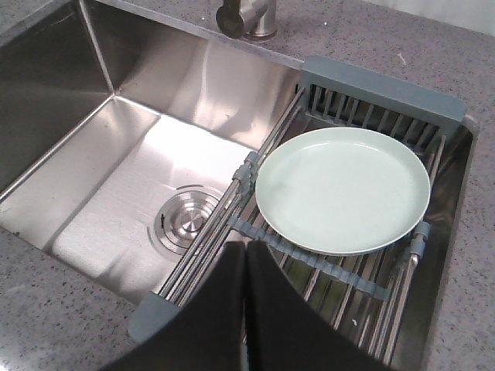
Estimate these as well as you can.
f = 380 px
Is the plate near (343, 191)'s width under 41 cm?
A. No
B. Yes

B. Yes

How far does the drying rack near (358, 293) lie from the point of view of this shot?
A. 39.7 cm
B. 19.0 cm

A. 39.7 cm

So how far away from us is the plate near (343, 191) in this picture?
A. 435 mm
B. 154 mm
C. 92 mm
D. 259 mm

A. 435 mm

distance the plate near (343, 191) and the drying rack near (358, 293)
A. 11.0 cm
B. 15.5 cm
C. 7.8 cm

A. 11.0 cm

